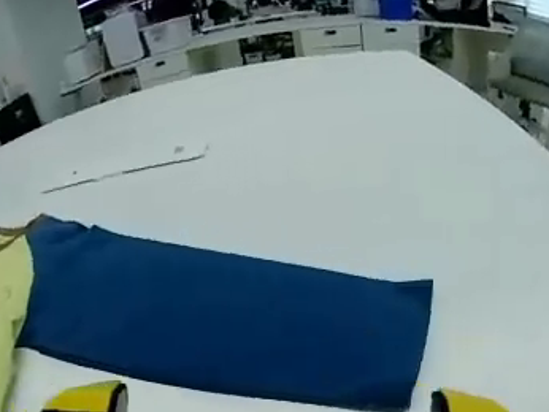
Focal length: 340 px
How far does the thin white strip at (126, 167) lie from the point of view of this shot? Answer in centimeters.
Approximately 44.5 centimeters.
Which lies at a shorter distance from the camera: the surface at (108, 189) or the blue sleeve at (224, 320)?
The blue sleeve at (224, 320).
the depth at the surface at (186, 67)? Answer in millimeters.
Approximately 2110 millimeters.
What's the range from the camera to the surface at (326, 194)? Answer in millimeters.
Approximately 301 millimeters.
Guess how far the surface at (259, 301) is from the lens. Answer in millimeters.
Approximately 214 millimeters.
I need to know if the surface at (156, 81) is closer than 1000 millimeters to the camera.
No.
